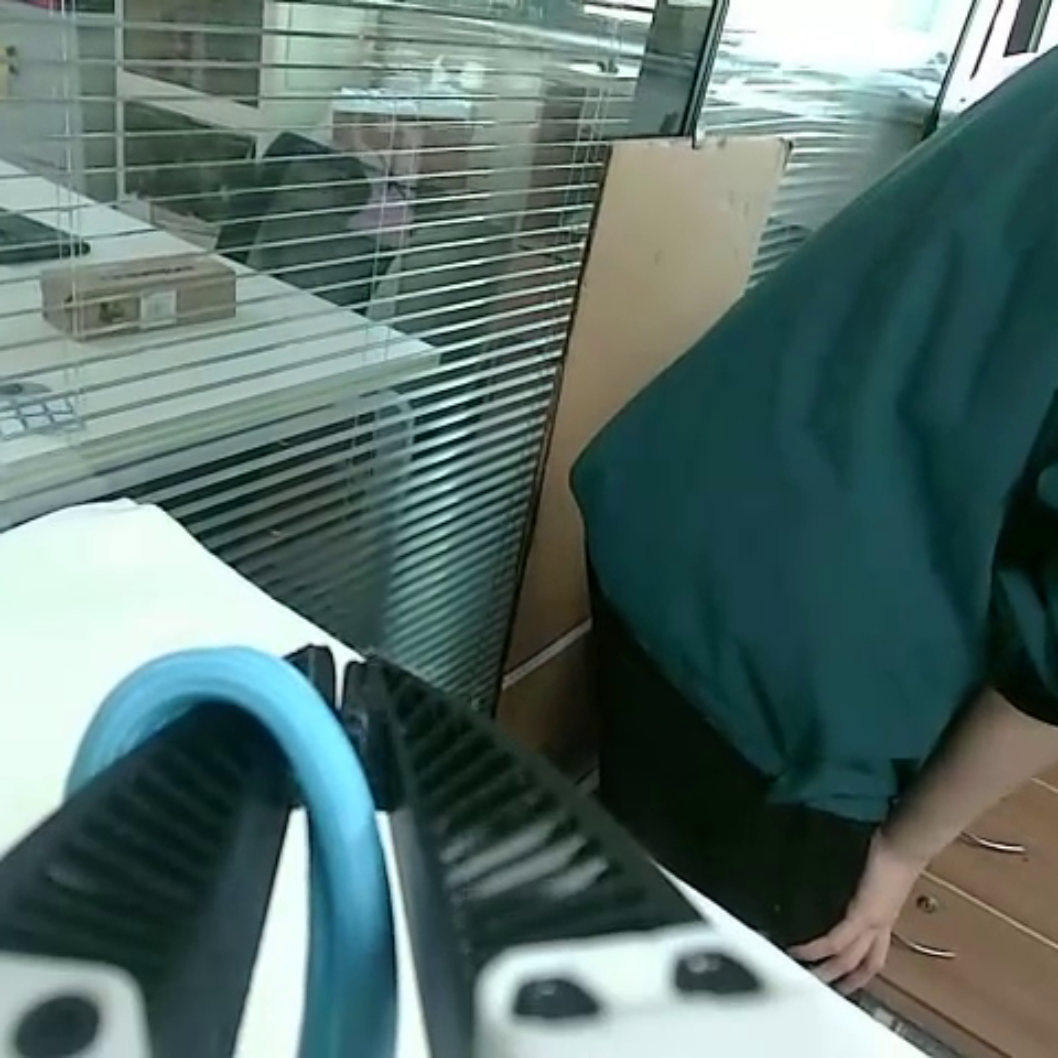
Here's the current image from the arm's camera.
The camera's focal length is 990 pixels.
**Question:** How wide is the box from the gripper's point of view? Answer in cm. Round it. Use a full sentence.
**Answer:** In reality, the box is 6 centimetres wide.

**Question:** How far from the camera would you say the box is? Answer in cm. Round it. Use a full sentence.
**Answer:** The box is at a depth of 76 centimetres.

